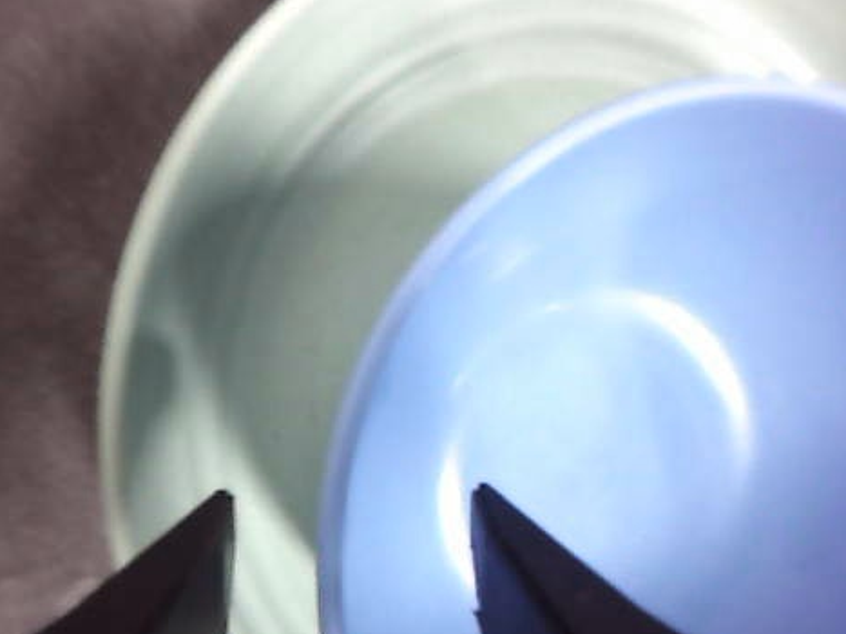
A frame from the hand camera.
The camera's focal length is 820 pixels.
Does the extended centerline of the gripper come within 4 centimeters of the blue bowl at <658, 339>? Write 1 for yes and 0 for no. 0
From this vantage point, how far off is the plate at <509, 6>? That's 16.6 centimeters.
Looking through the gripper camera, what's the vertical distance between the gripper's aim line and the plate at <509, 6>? You need 7.1 centimeters up.
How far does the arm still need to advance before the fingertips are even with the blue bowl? Something like 6.1 centimeters.
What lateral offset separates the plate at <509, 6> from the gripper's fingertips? Looks like 3.0 centimeters to the right.
